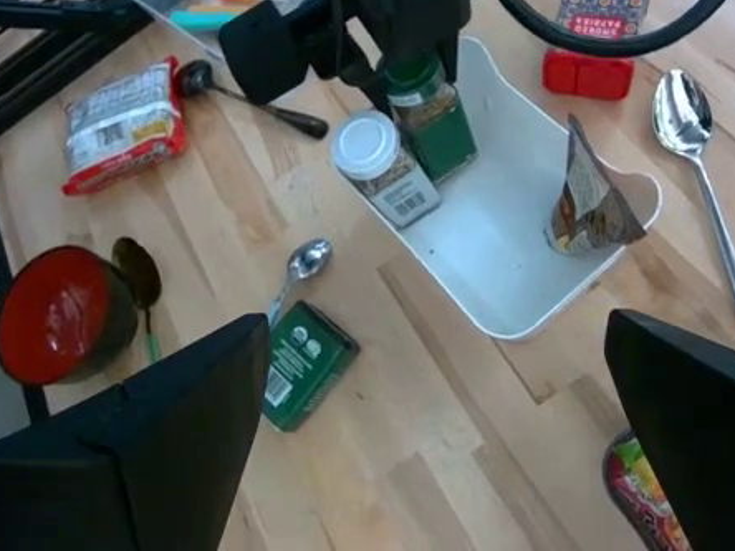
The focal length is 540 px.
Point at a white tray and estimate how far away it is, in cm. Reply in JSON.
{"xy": [522, 270], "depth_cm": 40.0}
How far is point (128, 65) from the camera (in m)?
0.593
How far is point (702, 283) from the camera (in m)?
0.367
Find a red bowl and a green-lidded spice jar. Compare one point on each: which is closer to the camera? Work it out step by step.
Red bowl: pixel (63, 310), depth ≈ 46.2 cm
Green-lidded spice jar: pixel (427, 121), depth ≈ 36.2 cm
Comparison: 36.2 < 46.2
Answer: green-lidded spice jar
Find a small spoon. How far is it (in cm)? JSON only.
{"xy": [305, 262], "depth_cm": 44.5}
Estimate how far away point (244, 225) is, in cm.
48.5
